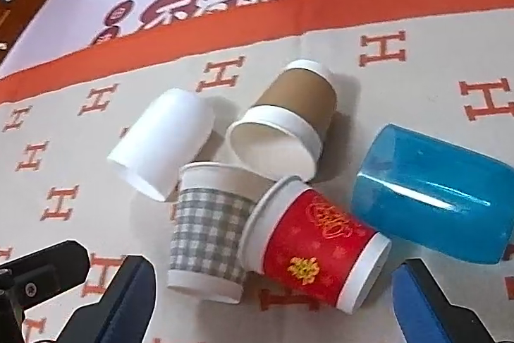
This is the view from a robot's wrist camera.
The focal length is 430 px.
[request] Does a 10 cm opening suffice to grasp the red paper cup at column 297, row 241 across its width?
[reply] yes
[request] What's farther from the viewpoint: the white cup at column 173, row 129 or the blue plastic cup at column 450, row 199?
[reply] the white cup
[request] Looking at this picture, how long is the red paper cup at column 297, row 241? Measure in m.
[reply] 0.086 m
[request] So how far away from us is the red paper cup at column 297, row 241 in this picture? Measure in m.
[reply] 0.259 m
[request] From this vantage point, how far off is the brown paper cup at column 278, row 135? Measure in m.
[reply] 0.319 m
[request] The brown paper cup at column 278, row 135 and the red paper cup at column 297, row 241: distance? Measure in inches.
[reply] 3.6 in
